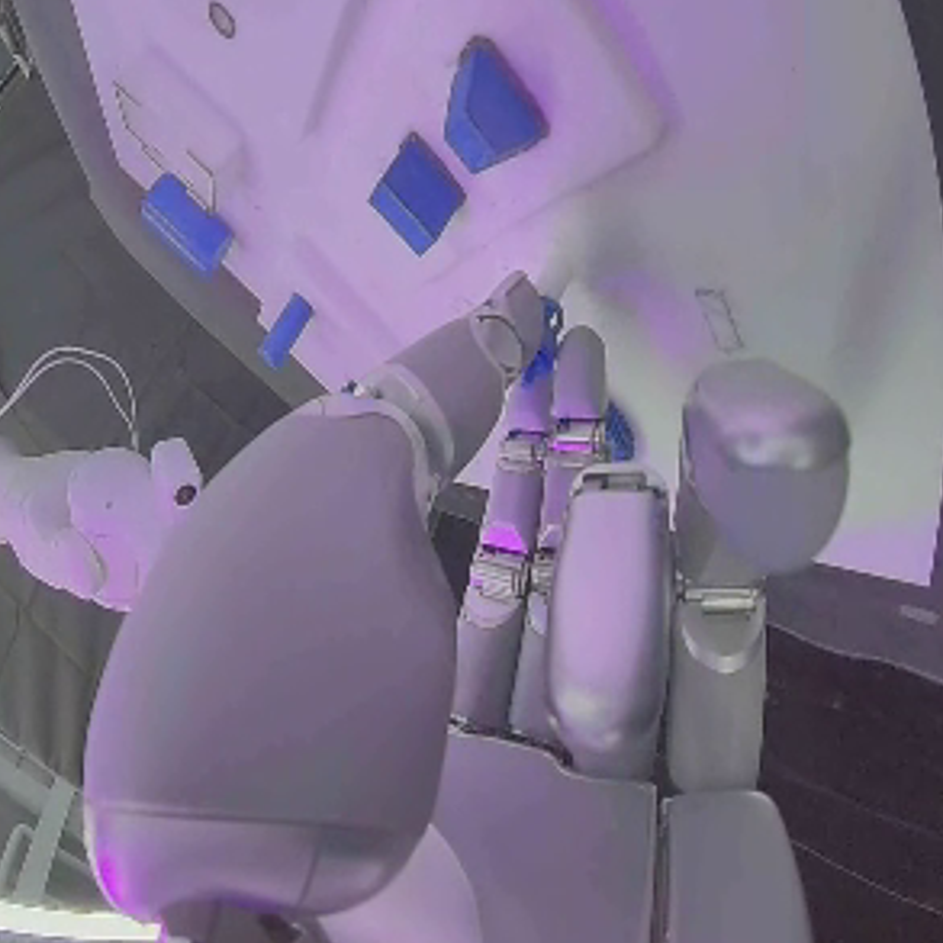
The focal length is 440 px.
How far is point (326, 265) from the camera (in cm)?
21.1
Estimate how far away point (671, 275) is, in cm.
9.7
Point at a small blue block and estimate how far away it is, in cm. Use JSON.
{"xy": [490, 120], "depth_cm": 8.2}
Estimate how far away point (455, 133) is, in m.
0.083
